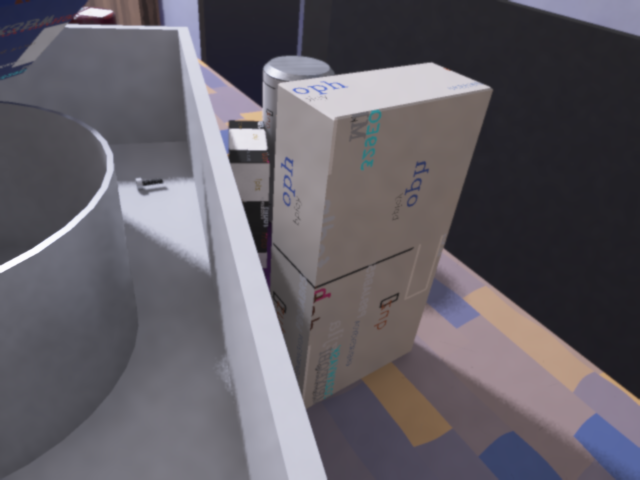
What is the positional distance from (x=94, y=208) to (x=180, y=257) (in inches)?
6.12

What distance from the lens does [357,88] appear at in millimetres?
192

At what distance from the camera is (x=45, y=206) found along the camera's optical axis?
335mm

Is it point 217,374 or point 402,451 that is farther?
point 217,374

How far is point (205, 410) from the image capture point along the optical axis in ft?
0.870

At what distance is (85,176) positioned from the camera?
30.4cm

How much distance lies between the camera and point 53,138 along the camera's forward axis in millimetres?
300

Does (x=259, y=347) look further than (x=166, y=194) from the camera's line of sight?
No

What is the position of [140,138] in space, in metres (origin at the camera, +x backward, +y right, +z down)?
(-0.509, -0.193, -0.109)

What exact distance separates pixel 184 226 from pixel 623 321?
0.523m

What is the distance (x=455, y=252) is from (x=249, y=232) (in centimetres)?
62.4

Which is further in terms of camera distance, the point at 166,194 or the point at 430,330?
the point at 166,194

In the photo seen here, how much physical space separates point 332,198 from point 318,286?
0.046 meters

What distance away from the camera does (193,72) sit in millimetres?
363

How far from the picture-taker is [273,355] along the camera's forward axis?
6.06 inches

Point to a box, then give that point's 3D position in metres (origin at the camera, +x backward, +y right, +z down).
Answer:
[251,177], at (-0.318, -0.046, -0.042)

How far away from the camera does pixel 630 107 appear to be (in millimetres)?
502

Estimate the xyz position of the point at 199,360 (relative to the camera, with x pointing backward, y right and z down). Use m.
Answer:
(-0.292, -0.074, 0.074)
